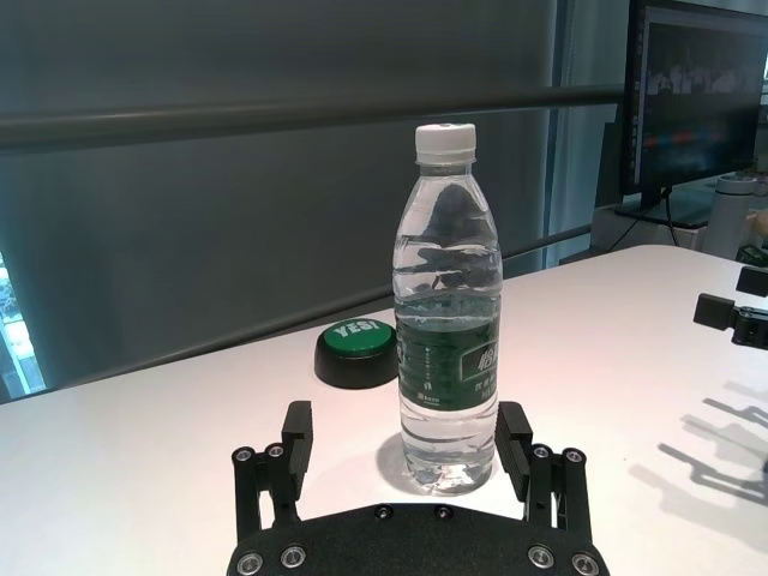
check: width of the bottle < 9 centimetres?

Yes.

